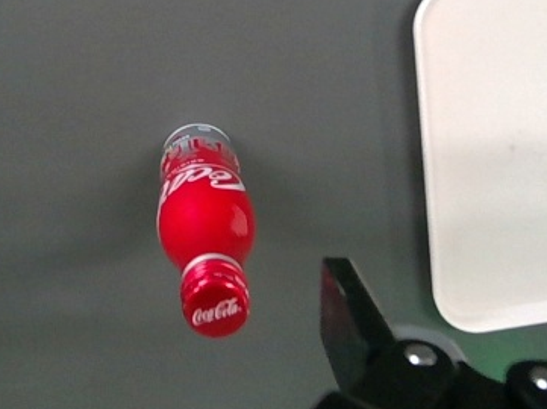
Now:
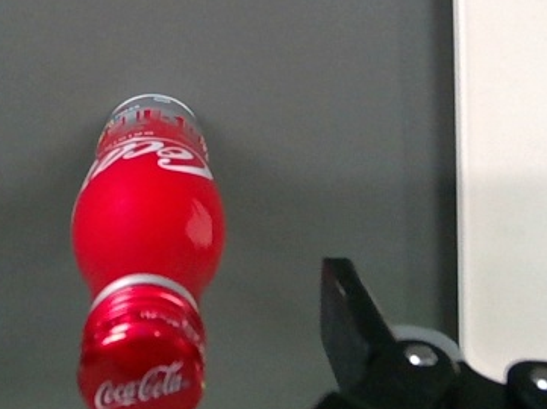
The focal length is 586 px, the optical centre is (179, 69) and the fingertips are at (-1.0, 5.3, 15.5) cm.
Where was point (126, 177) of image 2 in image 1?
[192, 195]
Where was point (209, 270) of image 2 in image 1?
[246, 251]
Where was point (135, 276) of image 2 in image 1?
[206, 255]
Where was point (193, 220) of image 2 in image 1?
[235, 219]
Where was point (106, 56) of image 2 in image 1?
[159, 96]
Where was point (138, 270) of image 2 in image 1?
[207, 251]
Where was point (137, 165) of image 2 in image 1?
[197, 186]
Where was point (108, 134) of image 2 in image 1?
[169, 157]
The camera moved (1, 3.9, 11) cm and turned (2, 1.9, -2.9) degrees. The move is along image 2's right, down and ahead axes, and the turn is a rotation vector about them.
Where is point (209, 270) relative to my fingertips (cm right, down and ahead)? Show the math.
Same point in image 1: (246, 251)
Lens distortion: small
With the camera's turn undone = (246, 251) rotated by (-2, -1.9, 2.9) degrees = (217, 276)
Shift in x = 217 − 209 = 8 px, too small to triangulate
Depth ≈ 16.4 cm
Right of the camera = (x − centre x) × depth / focal length = (209 − 179) × 16.4 / 586 = 0.8 cm
Down from the camera = (y − centre y) × depth / focal length = (270 − 69) × 16.4 / 586 = 5.6 cm
Offset = (right, down, depth) − fingertips = (0.8, 5.6, 16.4) − (-1.0, 5.3, 15.5) = (1.8, 0.3, 0.9) cm
Between the fingers? maybe
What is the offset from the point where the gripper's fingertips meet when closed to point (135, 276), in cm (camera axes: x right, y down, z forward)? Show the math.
Same point in image 1: (206, 255)
Lens distortion: small
With the camera's turn undone = (206, 255) rotated by (-2, -1.9, 2.9) degrees = (177, 278)
Shift in x = 177 − 135 = 42 px
Pixels from centre = 177 − 179 = -2 px
Depth = (focal length × move right − pixels from centre × move ahead) / shift = (586 × 1 − (-2) × 11) / 42 = (586 − (-22)) / 42 = 608 / 42 = 14.5 cm
Right of the camera = (x − centre x) × depth / focal length = (135 − 179) × 14.5 / 586 = -1.1 cm
Down from the camera = (y − centre y) × depth / focal length = (276 − 69) × 14.5 / 586 = 5.1 cm
Offset = (right, down, depth) − fingertips = (-1.1, 5.1, 14.5) − (-1.0, 5.3, 15.5) = (-0.1, -0.2, -1.0) cm
Between the fingers? yes
